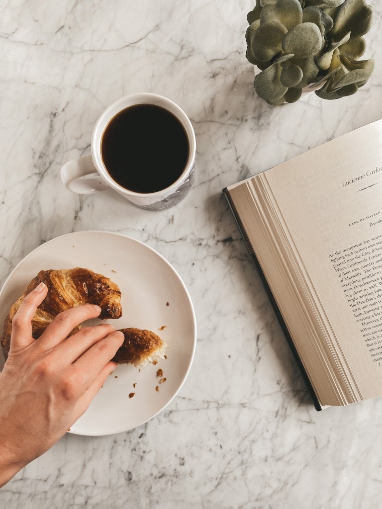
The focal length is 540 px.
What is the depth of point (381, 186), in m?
0.481
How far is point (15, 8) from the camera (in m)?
0.527
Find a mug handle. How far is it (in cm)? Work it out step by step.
Pixel: (82, 176)
Opposite edges: (62, 166), (105, 189)
Size in the image = sqrt((105 - 62)^2 + (189 - 166)^2) = 49 px
Physical size ≈ 4.1 cm
Distance from the camera = focal length * physical size / size in the image = 540 * 4.1 / 49 = 45.2 cm
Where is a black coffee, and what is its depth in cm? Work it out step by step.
Pixel: (144, 148)
Opposite edges: (130, 106), (160, 190)
Size in the image = sqrt((160 - 130)^2 + (190 - 106)^2) = 89 px
Physical size ≈ 7.5 cm
Distance from the camera = focal length * physical size / size in the image = 540 * 7.5 / 89 = 45.5 cm
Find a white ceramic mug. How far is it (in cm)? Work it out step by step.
Pixel: (97, 170)
Opposite edges: (61, 178), (195, 141)
Size in the image = sqrt((195 - 61)^2 + (178 - 141)^2) = 139 px
Physical size ≈ 11.6 cm
Distance from the camera = focal length * physical size / size in the image = 540 * 11.6 / 139 = 45.1 cm
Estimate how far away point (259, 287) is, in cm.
52.9
